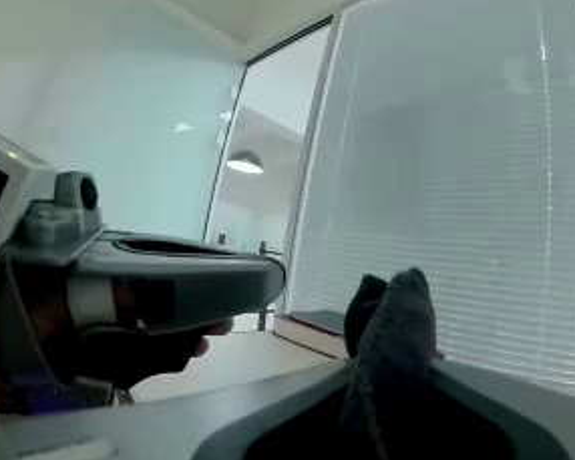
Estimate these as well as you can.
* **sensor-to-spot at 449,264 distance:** 74.0 cm.
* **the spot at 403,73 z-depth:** 96.8 cm.
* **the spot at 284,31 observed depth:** 169.6 cm.
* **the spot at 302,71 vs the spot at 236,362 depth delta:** 98.4 cm.
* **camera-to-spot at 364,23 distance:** 118.7 cm.
